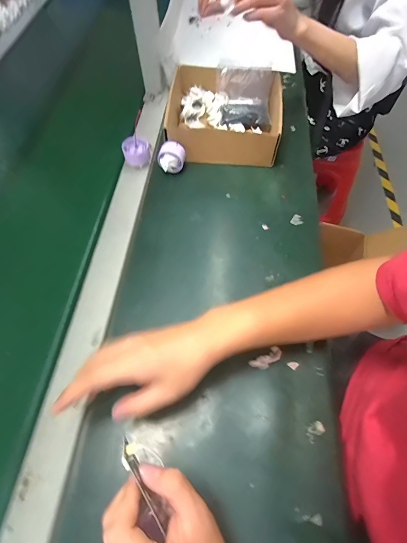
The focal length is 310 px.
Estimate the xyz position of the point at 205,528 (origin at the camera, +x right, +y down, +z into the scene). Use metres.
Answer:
(0.001, 0.205, 0.246)

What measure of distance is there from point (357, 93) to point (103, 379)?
0.677 m

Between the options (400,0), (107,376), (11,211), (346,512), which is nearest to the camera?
(107,376)

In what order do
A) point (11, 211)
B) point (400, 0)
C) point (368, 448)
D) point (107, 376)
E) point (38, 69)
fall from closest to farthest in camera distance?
point (107, 376) → point (368, 448) → point (400, 0) → point (38, 69) → point (11, 211)

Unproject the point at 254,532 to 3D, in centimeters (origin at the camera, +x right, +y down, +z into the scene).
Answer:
(5.2, 26.6, 31.4)

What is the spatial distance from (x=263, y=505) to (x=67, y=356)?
286mm

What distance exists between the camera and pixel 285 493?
0.330 meters

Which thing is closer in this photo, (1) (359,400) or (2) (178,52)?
(1) (359,400)

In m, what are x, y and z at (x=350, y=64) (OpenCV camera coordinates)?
(0.272, -0.382, 0.569)

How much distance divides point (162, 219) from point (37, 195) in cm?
52.4

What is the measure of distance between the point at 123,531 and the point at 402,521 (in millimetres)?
263

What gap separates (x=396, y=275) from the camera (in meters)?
0.327

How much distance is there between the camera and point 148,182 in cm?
55.4

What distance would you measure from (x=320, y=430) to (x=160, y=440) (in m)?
0.187

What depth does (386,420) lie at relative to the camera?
1.242ft

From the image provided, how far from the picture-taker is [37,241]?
2.879 ft

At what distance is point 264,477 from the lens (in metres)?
0.337

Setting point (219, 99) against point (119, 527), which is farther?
point (219, 99)

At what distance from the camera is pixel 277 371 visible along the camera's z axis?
1.297ft

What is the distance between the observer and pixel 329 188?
3.778ft

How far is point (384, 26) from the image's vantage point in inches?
22.65

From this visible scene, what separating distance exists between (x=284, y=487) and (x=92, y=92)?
87.9 cm

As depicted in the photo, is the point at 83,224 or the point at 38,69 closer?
the point at 38,69
